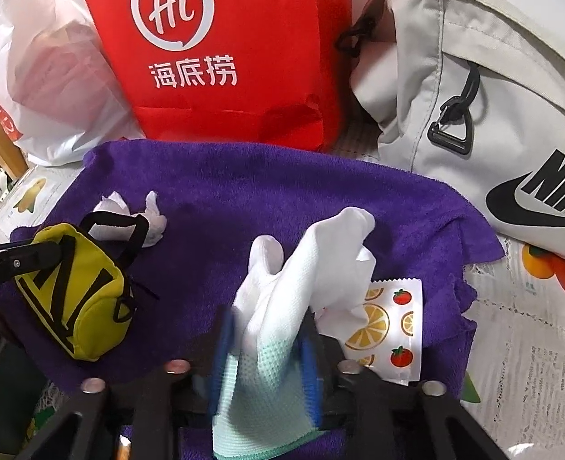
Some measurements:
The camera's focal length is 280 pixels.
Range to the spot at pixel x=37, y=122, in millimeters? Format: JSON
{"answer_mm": 212}
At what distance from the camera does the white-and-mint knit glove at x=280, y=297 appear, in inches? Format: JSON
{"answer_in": 4.0}
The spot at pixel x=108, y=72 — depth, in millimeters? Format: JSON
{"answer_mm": 253}
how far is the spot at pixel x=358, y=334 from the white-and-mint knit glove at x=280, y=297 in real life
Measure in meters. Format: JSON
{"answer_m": 0.066}
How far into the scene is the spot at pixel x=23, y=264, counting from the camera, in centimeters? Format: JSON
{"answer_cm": 12.2}
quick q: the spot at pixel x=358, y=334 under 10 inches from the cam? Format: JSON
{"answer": true}
